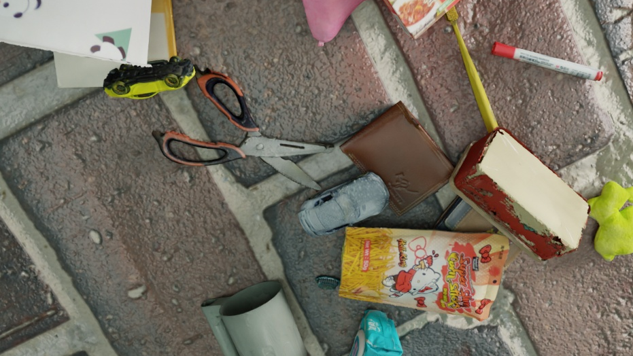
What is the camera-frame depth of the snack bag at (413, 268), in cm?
80.0
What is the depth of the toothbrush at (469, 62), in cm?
78.5
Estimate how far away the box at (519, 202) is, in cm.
77.2
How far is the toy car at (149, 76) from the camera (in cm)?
73.7
